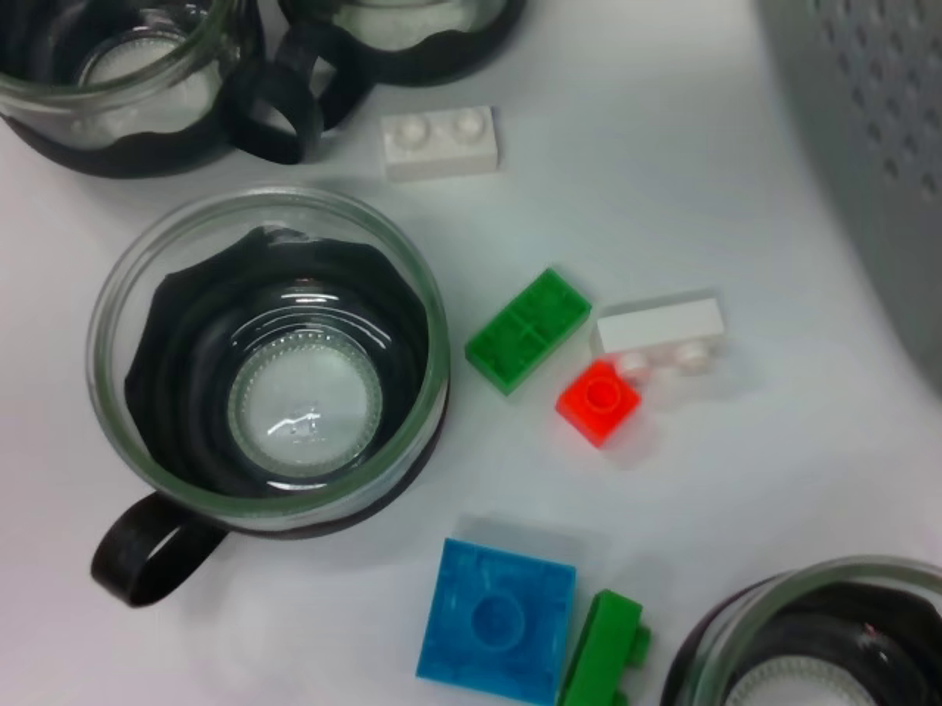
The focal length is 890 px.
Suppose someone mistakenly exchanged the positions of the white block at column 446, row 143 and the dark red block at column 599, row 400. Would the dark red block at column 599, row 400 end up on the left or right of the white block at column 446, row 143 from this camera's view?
left
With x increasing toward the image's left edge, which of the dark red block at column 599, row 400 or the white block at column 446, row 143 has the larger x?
the white block
